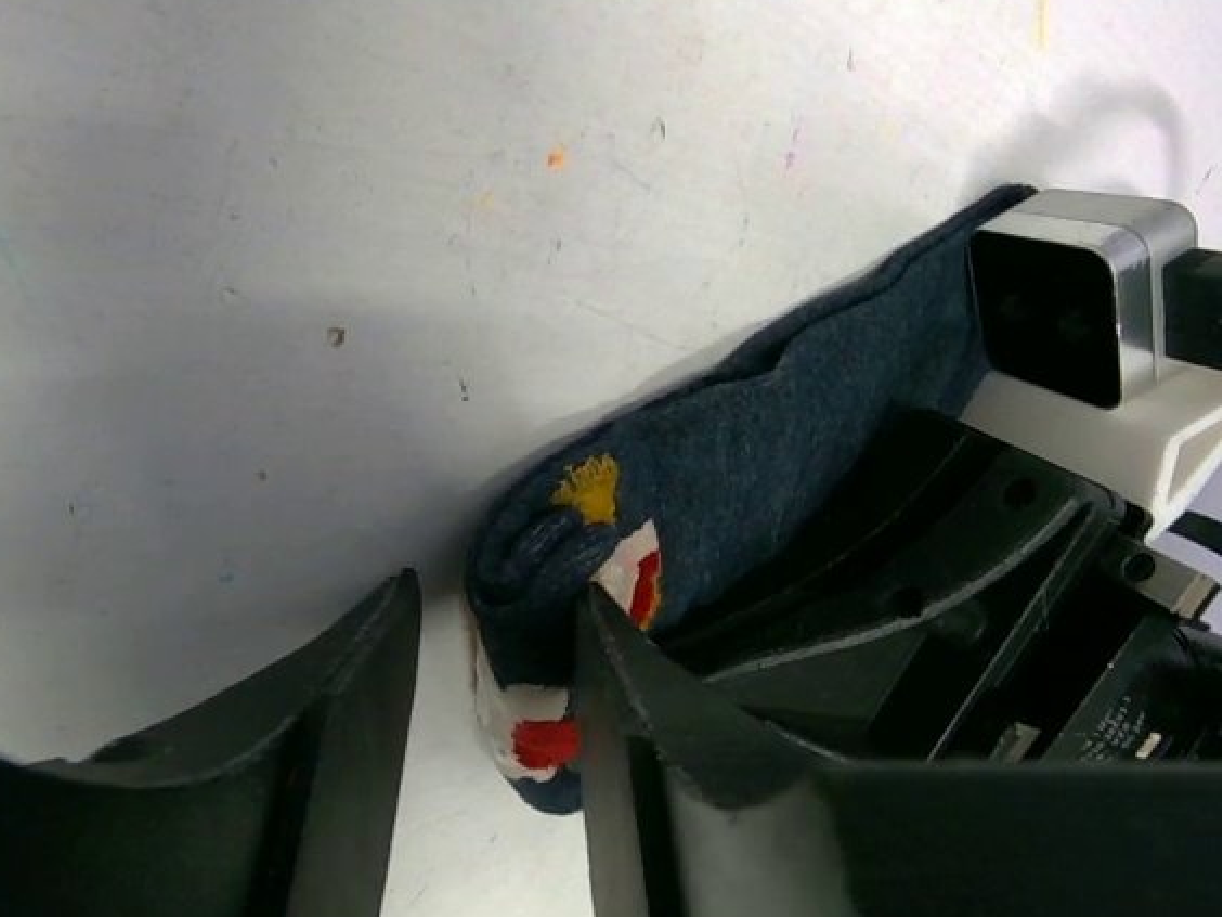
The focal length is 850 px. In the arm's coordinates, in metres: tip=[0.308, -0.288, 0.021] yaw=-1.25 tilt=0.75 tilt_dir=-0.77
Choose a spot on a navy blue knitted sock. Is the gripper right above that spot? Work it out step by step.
Navy blue knitted sock: at (690, 488)
Spot straight below the gripper: (491, 596)
Gap right in the picture ≈ 0.053 m
Gap up in the picture ≈ 0.001 m
Picture right, in the arm's axes = (cos(yaw), sin(yaw)) = (cos(-1.25), sin(-1.25)) = (0.315, -0.949)
Picture up, in the arm's axes = (-sin(yaw), cos(yaw)) = (0.949, 0.315)
Move = gap right * picture right + gap up * picture up = 0.053 * (0.315, -0.949) + 0.001 * (0.949, 0.315) = (0.018, -0.050) m
New position = tip + move = (0.308, -0.288) + (0.018, -0.050) = (0.326, -0.338) m
Length of the move = sqrt(0.018^2 + (-0.050)^2) = 0.053 m
Lined up (within 0.02 m)? 0.053 >= 0.02, so no
